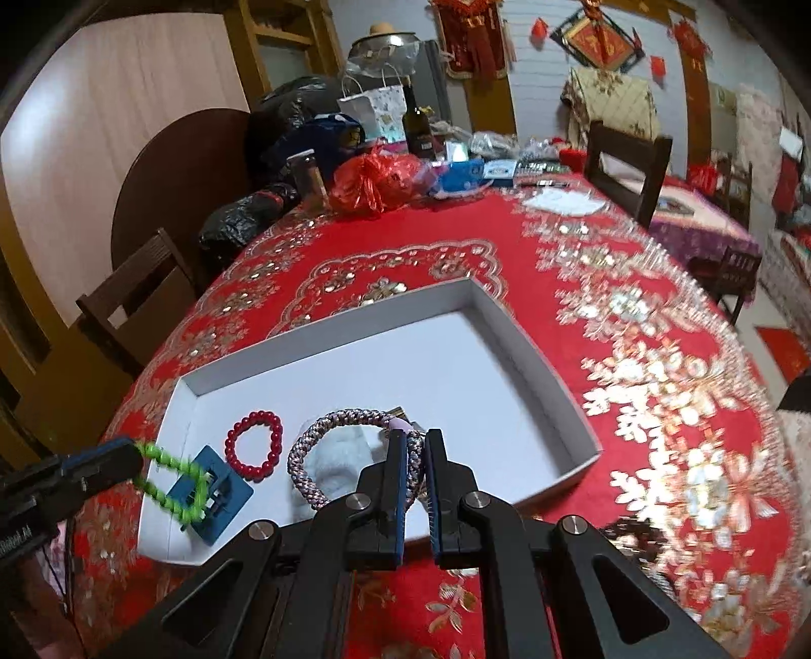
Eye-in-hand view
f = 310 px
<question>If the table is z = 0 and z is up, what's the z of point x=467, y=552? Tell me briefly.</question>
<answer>It's 11.4 centimeters up.</answer>
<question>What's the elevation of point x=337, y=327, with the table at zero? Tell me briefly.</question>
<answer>It's 2.2 centimeters up.</answer>
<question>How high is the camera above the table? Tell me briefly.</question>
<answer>It's 19.4 centimeters up.</answer>
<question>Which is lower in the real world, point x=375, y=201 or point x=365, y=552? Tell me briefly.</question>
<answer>Point x=375, y=201 is lower.</answer>
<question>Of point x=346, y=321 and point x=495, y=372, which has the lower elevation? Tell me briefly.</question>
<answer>Point x=495, y=372 is lower.</answer>
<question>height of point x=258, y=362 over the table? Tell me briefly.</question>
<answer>Its height is 1.5 centimeters.</answer>
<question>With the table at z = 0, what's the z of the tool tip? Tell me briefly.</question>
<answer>I'd estimate 8.0 centimeters.</answer>
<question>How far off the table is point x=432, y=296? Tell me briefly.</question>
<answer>It's 2.4 centimeters up.</answer>
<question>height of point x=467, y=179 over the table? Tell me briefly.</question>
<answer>Its height is 4.1 centimeters.</answer>
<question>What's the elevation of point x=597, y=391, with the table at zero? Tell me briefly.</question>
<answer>Its height is 0.0 centimeters.</answer>
